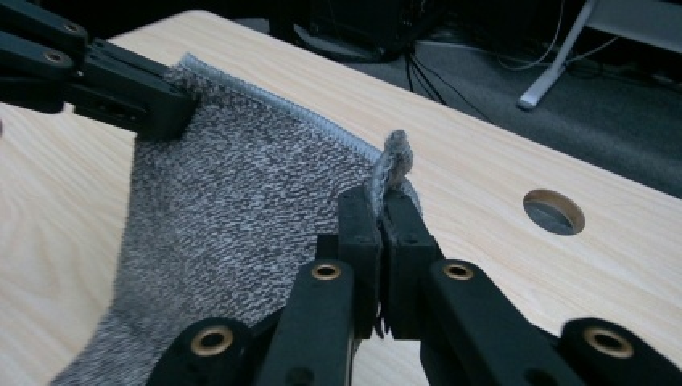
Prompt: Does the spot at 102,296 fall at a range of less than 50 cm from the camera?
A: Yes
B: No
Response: A: Yes

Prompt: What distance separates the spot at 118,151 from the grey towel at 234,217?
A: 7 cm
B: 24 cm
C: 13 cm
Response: B: 24 cm

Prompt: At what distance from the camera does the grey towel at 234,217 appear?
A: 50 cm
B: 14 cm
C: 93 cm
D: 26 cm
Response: B: 14 cm

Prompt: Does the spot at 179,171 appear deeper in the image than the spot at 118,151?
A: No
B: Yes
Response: A: No

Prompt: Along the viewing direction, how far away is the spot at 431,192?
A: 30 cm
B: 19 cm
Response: A: 30 cm

